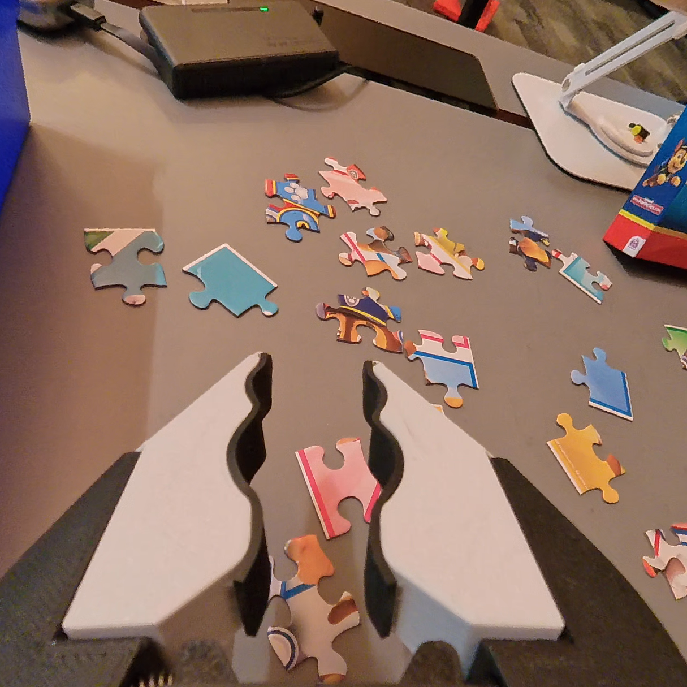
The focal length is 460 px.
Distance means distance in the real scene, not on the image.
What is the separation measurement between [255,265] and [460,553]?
215 mm

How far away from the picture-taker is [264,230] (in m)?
0.28

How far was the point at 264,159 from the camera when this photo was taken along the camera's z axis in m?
0.32

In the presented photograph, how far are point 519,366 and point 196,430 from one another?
0.23 m

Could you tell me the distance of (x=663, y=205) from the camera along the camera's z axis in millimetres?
355

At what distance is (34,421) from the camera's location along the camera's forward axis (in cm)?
17.3

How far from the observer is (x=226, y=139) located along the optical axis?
31.7cm

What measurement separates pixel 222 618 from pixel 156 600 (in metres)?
0.01

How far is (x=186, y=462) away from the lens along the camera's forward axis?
0.09 meters

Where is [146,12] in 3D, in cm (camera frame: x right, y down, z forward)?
(-13.0, -20.8, 32.6)

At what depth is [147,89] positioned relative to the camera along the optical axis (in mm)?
322

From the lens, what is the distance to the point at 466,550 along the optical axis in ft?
0.23

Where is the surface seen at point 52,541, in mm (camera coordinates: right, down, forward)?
(-49, 34, 70)

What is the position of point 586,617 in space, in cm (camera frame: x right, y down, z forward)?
(3.4, 4.0, 6.1)

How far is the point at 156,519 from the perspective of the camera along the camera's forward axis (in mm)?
74
